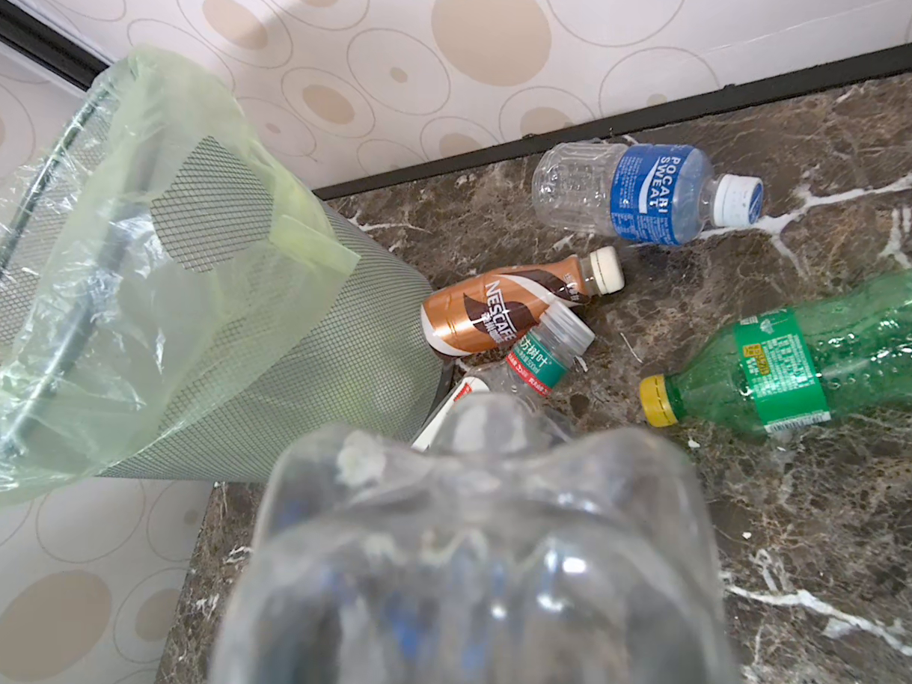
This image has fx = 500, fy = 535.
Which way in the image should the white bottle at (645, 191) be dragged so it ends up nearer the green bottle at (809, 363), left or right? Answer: Right.
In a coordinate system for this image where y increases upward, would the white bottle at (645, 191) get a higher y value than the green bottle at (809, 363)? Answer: Yes.
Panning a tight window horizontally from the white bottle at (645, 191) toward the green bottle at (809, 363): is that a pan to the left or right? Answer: Right.
